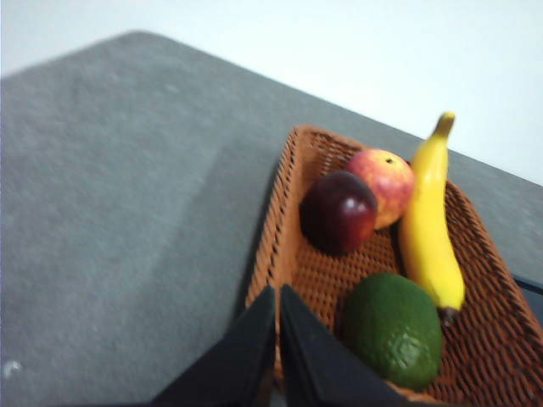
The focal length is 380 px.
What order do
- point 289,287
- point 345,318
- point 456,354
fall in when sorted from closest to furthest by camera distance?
point 289,287 → point 345,318 → point 456,354

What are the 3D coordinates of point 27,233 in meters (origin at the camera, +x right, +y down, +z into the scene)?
(-0.160, 0.019, 0.247)

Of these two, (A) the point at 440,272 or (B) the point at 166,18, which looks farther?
(B) the point at 166,18

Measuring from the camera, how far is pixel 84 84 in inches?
16.90

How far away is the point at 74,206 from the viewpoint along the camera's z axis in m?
0.280

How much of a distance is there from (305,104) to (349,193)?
38.5 cm

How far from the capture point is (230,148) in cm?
43.0

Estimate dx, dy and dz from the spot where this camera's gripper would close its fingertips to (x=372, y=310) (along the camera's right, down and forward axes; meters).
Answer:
(0.056, 0.034, 0.108)

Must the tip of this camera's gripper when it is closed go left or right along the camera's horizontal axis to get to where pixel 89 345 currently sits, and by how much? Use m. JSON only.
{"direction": "left", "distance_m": 0.101}

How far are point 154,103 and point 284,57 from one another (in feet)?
0.972

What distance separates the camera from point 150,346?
0.712 feet

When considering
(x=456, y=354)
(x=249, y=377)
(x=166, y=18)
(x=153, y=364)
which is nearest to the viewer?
(x=249, y=377)

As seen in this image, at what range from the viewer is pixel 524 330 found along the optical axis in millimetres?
258

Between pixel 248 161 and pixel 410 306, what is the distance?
0.245 metres

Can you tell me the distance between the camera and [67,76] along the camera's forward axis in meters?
0.430

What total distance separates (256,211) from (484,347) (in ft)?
0.675

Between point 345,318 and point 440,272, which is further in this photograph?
point 440,272

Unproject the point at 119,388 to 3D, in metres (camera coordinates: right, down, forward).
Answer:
(-0.079, 0.093, 0.194)

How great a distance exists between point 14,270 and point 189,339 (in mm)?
109

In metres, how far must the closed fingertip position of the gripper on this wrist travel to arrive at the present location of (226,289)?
0.152

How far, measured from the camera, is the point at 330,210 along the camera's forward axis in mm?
300

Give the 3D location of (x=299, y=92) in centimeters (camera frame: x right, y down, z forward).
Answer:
(3.9, -20.0, 69.2)

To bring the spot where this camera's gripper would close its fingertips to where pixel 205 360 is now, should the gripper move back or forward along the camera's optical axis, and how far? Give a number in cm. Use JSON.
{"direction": "back", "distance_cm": 4.3}

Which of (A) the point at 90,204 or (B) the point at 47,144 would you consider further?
(B) the point at 47,144

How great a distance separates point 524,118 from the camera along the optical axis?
0.687 metres

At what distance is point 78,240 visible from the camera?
257 mm

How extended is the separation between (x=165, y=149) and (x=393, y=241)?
0.240m
